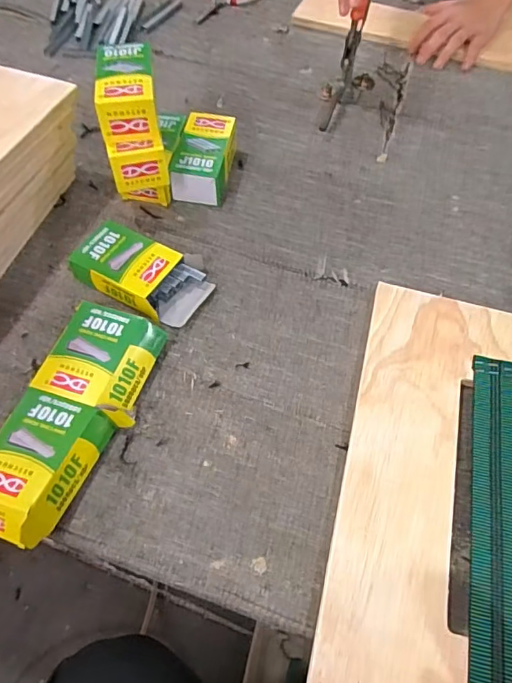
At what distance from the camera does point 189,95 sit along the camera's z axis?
0.808 m

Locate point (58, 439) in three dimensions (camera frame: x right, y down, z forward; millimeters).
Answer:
(-181, 89, 470)

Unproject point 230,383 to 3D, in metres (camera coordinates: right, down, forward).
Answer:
(-0.027, 0.043, 0.538)

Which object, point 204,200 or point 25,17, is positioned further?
point 25,17

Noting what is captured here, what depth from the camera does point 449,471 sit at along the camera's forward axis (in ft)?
1.561

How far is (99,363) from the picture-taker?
51.6 cm

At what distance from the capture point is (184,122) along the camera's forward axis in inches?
27.13

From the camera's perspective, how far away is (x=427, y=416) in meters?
0.507

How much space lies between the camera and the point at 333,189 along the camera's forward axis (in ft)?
2.287

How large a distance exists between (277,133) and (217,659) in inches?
33.22

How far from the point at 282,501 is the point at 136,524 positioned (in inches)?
5.25

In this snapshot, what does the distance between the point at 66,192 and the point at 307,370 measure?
401 mm

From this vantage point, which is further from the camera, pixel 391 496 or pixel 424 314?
pixel 424 314

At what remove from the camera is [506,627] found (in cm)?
40.8

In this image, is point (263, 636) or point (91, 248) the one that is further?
point (263, 636)

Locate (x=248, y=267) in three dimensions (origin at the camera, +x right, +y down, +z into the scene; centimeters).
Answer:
(-0.9, -8.9, 62.0)

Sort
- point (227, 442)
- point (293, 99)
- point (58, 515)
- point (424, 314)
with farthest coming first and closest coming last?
point (293, 99)
point (424, 314)
point (227, 442)
point (58, 515)

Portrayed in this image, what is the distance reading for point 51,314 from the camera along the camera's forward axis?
1.900 ft

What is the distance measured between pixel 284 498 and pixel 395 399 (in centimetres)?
14.9

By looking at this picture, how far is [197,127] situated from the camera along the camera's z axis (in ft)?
2.228

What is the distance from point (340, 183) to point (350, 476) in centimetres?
41.2

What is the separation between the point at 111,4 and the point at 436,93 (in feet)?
1.926

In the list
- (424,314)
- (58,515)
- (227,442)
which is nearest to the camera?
(58,515)
